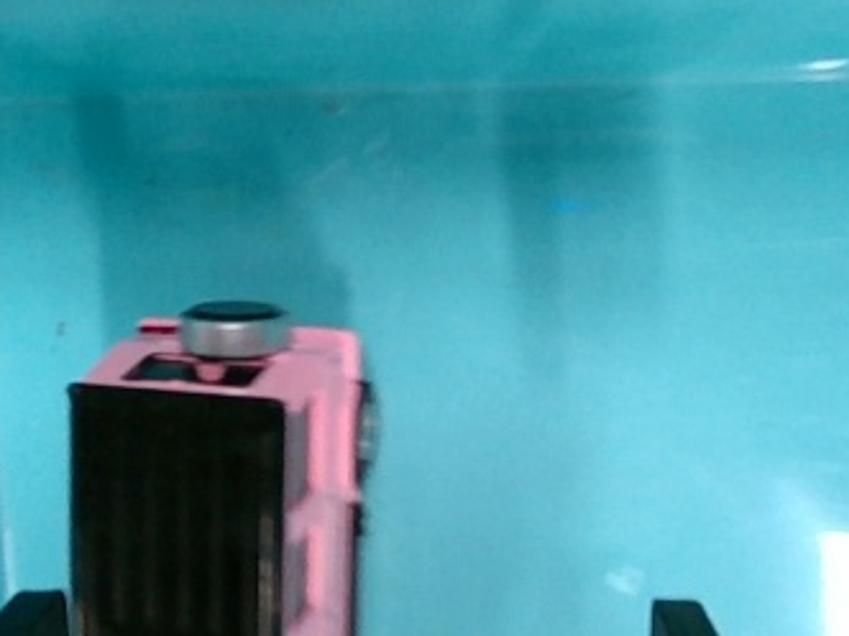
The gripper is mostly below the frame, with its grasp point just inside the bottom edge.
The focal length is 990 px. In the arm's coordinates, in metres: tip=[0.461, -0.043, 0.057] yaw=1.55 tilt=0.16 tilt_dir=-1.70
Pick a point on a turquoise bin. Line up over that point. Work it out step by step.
Turquoise bin: pixel (781, 249)
Going straight down, the gripper lands at: (425, 500)
Offset right in the picture ≈ 0.075 m
Offset up in the picture ≈ 0.057 m
Picture right, in the arm's axes = (cos(yaw), sin(yaw)) = (cos(1.55), sin(1.55)) = (0.021, 1.000)
Picture up, in the arm's axes = (-sin(yaw), cos(yaw)) = (-1.000, 0.021)
Move = offset right × picture right + offset up × picture up = 0.075 × (0.021, 1.000) + 0.057 × (-1.000, 0.021) = (-0.055, 0.076) m
Target = tip + move = (0.461, -0.043) + (-0.055, 0.076) = (0.406, 0.033) m
Distance to move = √((-0.055)² + 0.076²) = 0.094 m
Lined up before moving (within 0.02 m)? 0.094 ≥ 0.02, so no
